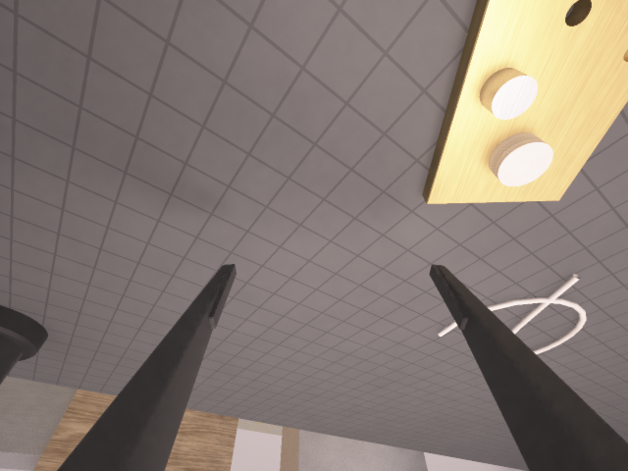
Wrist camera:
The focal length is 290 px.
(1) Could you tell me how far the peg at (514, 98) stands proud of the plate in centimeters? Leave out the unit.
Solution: 1.3
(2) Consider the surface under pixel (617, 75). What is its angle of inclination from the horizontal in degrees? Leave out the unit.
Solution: 0
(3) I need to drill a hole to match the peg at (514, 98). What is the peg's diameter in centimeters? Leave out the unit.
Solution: 1.8
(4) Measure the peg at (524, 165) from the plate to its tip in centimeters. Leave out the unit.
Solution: 1.1
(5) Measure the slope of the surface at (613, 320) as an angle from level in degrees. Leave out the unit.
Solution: 0
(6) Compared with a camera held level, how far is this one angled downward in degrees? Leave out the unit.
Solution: 47
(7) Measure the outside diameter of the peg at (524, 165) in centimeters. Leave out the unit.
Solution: 2.5
